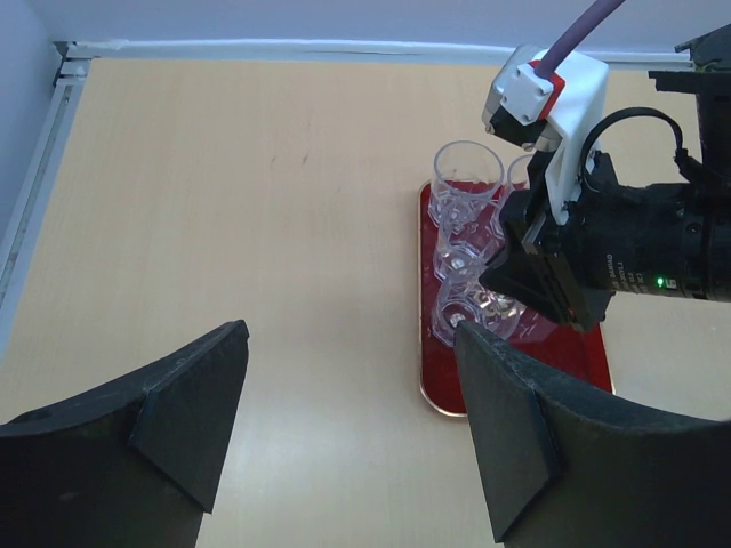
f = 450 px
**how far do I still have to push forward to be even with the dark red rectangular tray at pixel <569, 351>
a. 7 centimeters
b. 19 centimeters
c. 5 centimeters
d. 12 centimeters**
d.

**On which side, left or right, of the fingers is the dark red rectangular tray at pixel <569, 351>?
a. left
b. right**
b.

